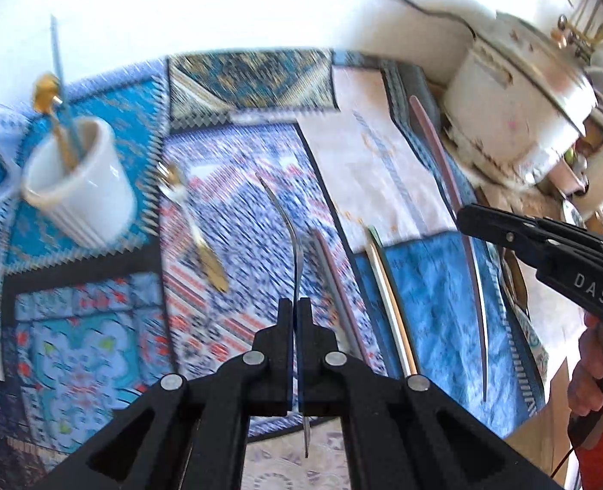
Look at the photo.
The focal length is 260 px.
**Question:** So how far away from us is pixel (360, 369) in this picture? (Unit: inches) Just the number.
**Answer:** 2.9

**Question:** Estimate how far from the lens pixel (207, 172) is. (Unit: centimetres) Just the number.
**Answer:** 25.9

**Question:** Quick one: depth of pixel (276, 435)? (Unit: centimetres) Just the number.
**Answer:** 16.6

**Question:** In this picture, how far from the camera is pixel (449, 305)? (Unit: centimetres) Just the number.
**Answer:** 24.4

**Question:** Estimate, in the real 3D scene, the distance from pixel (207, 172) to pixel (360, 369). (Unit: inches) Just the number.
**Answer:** 9.8

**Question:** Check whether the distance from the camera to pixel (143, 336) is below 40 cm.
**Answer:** yes

